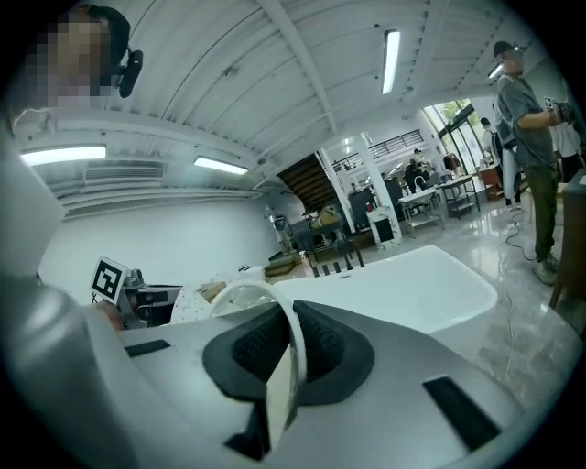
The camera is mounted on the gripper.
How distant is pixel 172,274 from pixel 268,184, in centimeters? 396.0 centimeters
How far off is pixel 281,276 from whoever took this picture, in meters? 3.652 meters
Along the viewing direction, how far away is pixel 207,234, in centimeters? 310.6 centimeters
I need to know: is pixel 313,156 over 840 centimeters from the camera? no
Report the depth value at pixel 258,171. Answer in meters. 3.863 meters
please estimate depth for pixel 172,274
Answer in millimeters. 2134 millimeters
